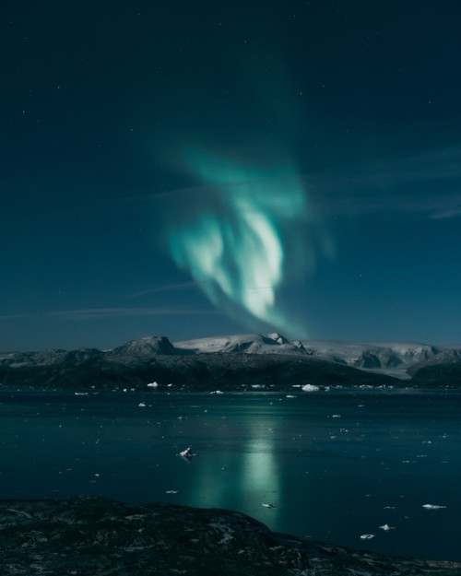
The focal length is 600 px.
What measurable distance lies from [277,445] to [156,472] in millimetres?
25003

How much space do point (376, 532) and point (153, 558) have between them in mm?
14289

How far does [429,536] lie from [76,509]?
16.8 m

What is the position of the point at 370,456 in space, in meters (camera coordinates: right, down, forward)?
(13.72, 16.57, 59.38)

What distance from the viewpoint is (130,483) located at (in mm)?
43562

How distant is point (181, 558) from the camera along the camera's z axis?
2014 centimetres

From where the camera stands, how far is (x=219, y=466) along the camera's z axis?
172 ft

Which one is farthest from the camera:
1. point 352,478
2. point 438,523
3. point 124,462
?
point 124,462

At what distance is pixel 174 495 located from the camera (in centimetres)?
3906

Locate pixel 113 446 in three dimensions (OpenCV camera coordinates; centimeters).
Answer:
(-1330, 1808, 6894)

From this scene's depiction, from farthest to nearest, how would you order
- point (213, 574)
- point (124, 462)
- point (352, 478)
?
point (124, 462), point (352, 478), point (213, 574)

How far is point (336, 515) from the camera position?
110ft

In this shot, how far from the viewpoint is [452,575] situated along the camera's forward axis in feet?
66.5

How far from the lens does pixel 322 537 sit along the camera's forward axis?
95.5 feet

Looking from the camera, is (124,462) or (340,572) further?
(124,462)

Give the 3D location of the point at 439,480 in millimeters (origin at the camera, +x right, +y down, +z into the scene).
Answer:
(15705, 14492, 45469)

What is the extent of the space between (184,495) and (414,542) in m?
16.0

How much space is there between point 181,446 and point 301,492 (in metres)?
30.8

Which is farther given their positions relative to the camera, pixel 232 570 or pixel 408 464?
pixel 408 464

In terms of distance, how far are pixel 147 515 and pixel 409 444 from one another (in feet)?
175

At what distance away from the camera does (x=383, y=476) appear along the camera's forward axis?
1859 inches

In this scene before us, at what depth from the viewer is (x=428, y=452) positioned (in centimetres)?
6372

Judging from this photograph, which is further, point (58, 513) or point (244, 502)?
point (244, 502)
